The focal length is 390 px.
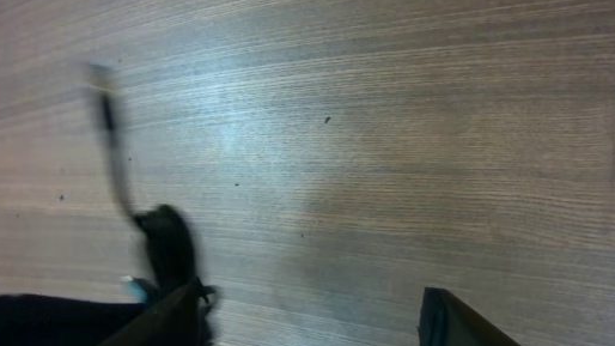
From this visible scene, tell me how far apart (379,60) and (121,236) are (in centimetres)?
35.5

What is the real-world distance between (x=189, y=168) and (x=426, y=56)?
25.8 cm

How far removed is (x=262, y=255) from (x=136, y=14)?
298mm

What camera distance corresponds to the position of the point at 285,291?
372 millimetres

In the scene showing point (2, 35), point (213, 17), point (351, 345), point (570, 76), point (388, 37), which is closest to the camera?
point (570, 76)

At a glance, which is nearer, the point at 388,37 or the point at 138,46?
the point at 388,37

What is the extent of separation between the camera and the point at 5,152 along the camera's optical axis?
1.799 feet

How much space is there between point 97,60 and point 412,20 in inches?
14.44

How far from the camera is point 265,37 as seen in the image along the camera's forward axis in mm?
362

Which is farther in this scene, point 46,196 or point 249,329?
point 46,196

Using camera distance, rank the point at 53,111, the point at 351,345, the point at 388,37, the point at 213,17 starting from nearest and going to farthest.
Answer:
the point at 388,37
the point at 351,345
the point at 213,17
the point at 53,111

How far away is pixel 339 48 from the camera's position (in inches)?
13.09

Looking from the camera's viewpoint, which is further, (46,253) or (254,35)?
(46,253)

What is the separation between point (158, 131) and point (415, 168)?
27.8cm

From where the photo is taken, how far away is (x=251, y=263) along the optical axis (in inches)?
15.18

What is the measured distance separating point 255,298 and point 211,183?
123 millimetres

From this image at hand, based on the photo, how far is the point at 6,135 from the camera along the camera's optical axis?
54.5 centimetres

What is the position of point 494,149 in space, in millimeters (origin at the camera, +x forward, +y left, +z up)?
(287, -141, 18)

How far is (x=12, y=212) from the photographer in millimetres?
550

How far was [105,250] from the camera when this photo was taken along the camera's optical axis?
1.553ft

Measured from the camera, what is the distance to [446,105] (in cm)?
29.9

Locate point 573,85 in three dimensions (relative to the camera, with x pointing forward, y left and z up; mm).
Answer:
(263, -186, 61)

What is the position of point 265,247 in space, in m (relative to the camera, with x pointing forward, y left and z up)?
(0.378, 0.041, -0.072)
